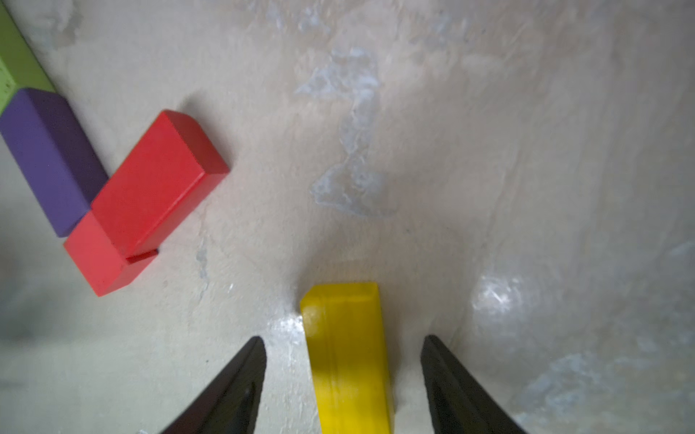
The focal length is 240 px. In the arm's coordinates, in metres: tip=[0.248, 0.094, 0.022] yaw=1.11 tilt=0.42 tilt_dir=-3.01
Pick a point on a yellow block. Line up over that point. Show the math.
Yellow block: at (348, 356)
Spot straight below the gripper: (345, 354)
Error right in the picture ≈ 0.001 m
Error up in the picture ≈ 0.000 m
Picture right, in the arm's axes = (cos(yaw), sin(yaw)) = (cos(1.11), sin(1.11)) = (0.445, 0.896)
Picture up, in the arm's axes = (-sin(yaw), cos(yaw)) = (-0.896, 0.445)
Move = error right * picture right + error up * picture up = 0.001 * (0.445, 0.896) + 0.000 * (-0.896, 0.445) = (0.000, 0.001) m
Target = tip + move = (0.248, 0.094) + (0.000, 0.001) = (0.248, 0.095) m
Length of the move = sqrt(0.000^2 + 0.001^2) = 0.001 m
Lined up before the move (within 0.02 m)? 0.001 < 0.02, so yes
